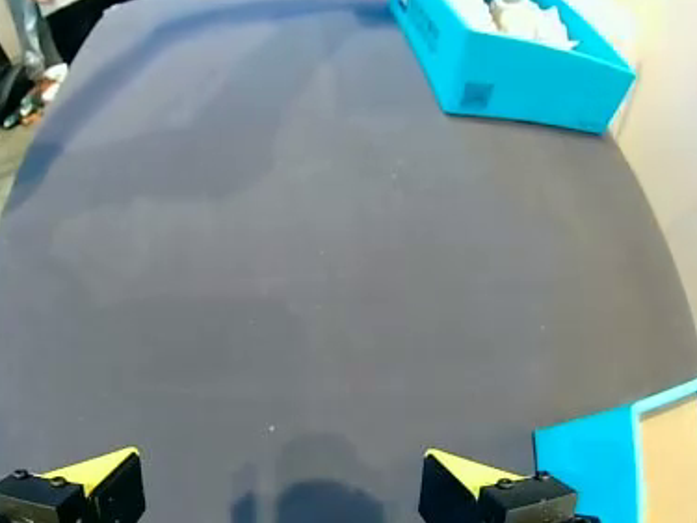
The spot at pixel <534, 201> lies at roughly 44.9 cm from the camera.
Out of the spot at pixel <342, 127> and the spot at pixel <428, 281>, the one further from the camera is the spot at pixel <342, 127>.
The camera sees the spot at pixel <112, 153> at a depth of 45.0 cm.
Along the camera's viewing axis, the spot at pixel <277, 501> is 27.7 cm out.
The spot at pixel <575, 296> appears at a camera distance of 39.2 cm.
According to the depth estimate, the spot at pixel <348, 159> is 45.5 cm from the camera.
